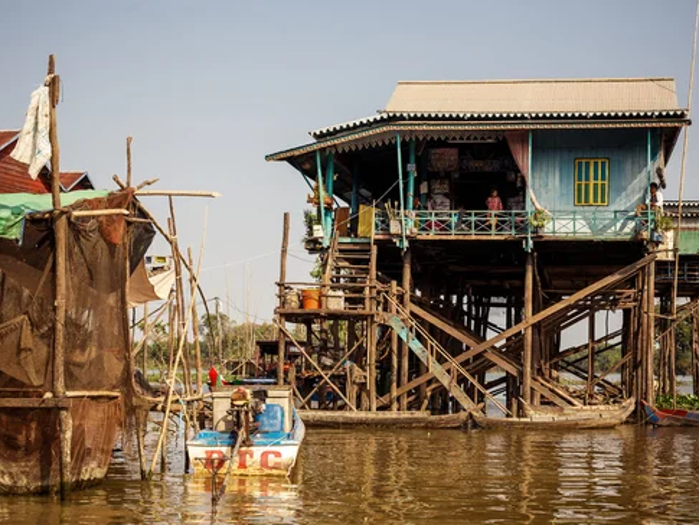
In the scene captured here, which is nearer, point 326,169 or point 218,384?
point 218,384

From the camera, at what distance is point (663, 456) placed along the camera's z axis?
2020cm

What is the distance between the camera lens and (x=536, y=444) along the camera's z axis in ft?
71.8

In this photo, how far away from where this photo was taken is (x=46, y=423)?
13479 millimetres

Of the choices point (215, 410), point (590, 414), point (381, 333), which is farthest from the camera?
point (381, 333)

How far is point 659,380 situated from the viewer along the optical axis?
3677 cm

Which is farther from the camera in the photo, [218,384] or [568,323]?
[568,323]

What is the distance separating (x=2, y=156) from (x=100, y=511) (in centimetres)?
1974

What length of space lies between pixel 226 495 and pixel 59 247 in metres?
3.89

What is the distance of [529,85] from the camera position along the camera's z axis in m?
29.0

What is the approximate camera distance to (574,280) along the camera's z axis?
31636mm

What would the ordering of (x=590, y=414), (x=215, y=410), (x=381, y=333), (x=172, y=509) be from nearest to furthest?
(x=172, y=509) < (x=215, y=410) < (x=590, y=414) < (x=381, y=333)

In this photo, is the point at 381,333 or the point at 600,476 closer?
the point at 600,476

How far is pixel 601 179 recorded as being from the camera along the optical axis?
86.3 ft

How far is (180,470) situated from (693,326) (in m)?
23.5

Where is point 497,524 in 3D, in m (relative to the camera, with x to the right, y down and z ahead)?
(1.73, 3.06, 12.84)

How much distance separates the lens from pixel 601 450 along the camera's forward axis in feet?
68.6

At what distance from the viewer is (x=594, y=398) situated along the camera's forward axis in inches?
1204

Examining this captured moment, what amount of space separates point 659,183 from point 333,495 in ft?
49.0

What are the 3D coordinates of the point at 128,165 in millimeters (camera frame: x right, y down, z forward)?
(-3144, -1387, 15682)

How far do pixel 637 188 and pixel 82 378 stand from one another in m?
16.0

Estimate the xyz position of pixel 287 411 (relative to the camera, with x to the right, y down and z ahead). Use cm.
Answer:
(-91, 220, 1620)

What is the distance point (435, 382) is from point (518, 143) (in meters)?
6.57
